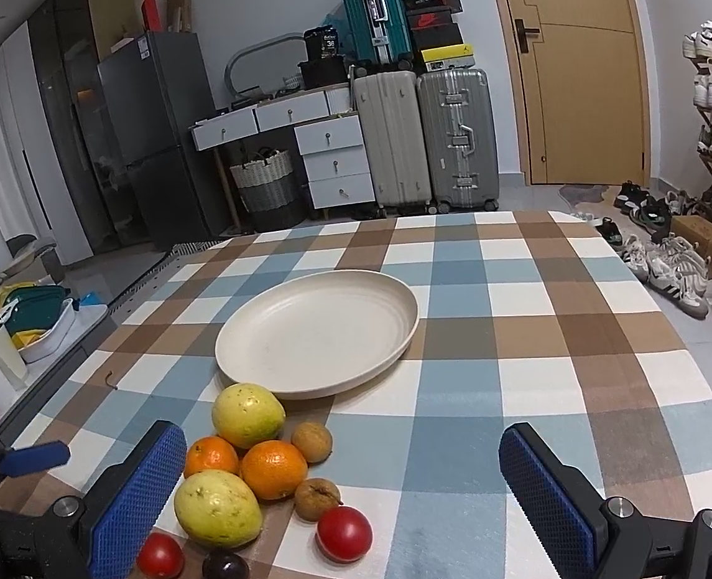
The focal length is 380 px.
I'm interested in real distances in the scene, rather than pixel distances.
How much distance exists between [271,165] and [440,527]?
203.2 centimetres

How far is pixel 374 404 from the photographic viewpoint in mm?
283

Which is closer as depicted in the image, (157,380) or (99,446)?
(99,446)

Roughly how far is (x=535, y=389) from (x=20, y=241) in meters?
2.29

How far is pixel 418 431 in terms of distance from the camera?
9.91 inches

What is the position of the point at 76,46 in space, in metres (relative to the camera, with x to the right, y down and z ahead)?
(-1.949, -1.807, 1.758)

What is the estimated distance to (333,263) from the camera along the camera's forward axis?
0.53 meters

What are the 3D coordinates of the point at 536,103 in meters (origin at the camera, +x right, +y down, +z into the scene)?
(1.080, -1.131, 1.909)

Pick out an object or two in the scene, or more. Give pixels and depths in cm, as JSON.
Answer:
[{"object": "cream plate", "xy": [319, 332], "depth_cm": 37.6}, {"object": "wooden door", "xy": [568, 39], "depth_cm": 163.4}]

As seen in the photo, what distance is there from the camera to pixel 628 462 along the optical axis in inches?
7.24

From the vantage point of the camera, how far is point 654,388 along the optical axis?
0.750 feet

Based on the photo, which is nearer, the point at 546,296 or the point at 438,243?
the point at 546,296

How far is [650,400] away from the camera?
0.723 ft

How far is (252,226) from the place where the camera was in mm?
2289

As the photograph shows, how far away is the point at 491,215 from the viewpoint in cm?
59.8

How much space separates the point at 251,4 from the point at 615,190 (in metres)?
2.54

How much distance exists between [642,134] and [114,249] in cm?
392.6

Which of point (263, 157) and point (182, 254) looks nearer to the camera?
point (263, 157)
